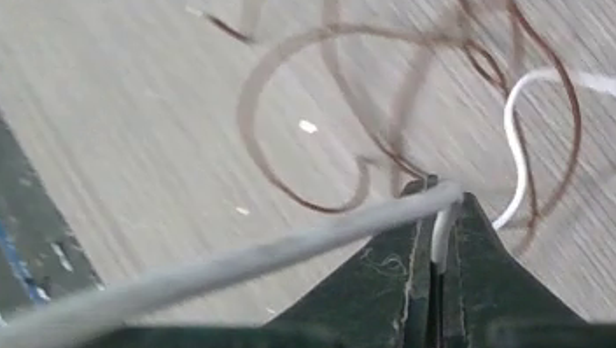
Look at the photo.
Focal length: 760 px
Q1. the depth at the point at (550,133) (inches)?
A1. 10.1 in

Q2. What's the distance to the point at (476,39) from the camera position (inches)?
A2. 10.5 in

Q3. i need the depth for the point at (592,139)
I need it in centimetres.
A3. 24.8 cm

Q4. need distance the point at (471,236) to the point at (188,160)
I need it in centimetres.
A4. 28.9 cm

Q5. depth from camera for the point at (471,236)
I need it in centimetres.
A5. 11.1 cm

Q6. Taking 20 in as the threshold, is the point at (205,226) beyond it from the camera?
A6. no

